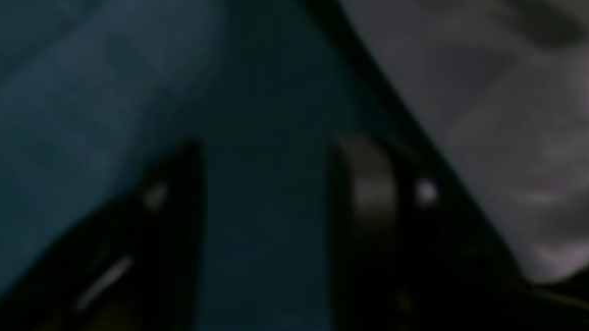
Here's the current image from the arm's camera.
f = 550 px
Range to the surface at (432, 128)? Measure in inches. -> 7.9 inches.
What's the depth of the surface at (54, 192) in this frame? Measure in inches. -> 7.5 inches.
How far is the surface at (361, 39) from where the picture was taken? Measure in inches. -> 8.0 inches.
